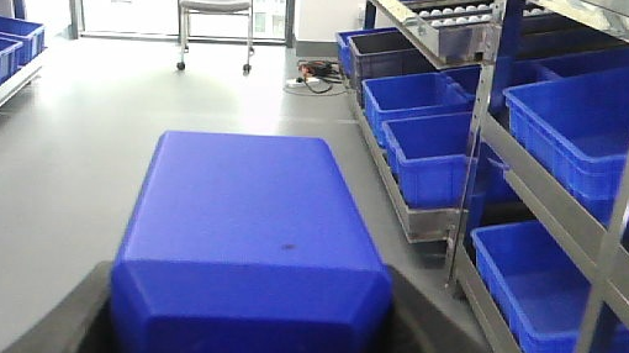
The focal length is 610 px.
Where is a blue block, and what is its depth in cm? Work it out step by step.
Position in the image: (233, 280)
Endpoints: (111, 301), (389, 301)
Apparent size = 389 - 111 = 278 px
Actual size: about 4.4 cm
Distance from the camera = focal length * actual size / apparent size = 610 * 4.4 / 278 = 9.7 cm
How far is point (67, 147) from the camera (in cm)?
277.9
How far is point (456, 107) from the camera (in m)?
2.208
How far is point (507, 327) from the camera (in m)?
1.419
